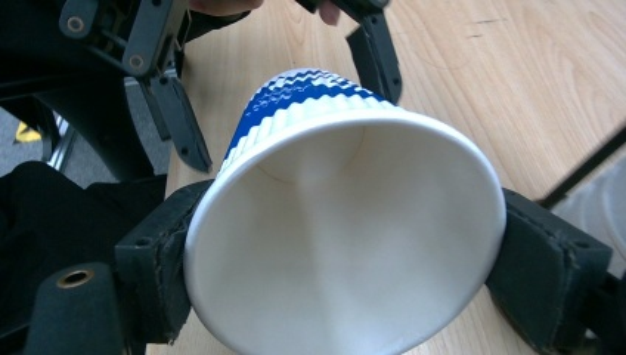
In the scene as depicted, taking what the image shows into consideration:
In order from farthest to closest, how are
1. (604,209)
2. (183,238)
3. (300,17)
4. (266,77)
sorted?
(300,17), (266,77), (604,209), (183,238)

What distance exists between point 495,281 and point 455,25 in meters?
0.32

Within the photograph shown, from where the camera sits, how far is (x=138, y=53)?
123 mm

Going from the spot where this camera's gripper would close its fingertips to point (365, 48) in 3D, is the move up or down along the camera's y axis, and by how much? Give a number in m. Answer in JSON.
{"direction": "up", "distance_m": 0.065}

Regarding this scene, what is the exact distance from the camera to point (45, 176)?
0.860 feet

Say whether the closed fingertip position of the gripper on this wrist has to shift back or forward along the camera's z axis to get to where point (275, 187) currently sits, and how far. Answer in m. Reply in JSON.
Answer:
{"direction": "forward", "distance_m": 0.024}

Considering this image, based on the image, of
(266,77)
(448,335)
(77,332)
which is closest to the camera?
(77,332)

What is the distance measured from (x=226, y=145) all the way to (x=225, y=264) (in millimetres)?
198

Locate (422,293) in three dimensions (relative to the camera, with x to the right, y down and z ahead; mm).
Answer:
(31, 33, 91)

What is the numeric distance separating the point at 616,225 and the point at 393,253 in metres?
0.09

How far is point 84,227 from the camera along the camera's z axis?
0.24m

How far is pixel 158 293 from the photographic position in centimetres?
6.2

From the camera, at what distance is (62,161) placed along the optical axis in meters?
1.05

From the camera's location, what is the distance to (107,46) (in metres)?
0.13

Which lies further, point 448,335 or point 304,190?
point 448,335

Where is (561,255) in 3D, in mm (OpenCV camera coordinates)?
(48, 15, 62)

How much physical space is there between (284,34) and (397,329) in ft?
1.08

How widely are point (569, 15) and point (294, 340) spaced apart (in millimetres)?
405

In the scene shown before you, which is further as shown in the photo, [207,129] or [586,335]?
[207,129]

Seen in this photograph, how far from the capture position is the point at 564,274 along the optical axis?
0.201ft

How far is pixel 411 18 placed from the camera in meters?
0.34

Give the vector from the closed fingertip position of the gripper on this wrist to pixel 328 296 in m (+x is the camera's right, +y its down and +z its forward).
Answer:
(-0.004, 0.030, -0.015)

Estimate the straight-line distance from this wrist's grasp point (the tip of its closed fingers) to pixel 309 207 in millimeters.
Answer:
22

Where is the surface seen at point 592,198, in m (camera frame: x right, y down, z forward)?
(0.119, 0.009, 0.135)

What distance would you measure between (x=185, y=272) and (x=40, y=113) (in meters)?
1.29

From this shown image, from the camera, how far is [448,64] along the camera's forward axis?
0.979ft

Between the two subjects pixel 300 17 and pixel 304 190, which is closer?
pixel 304 190
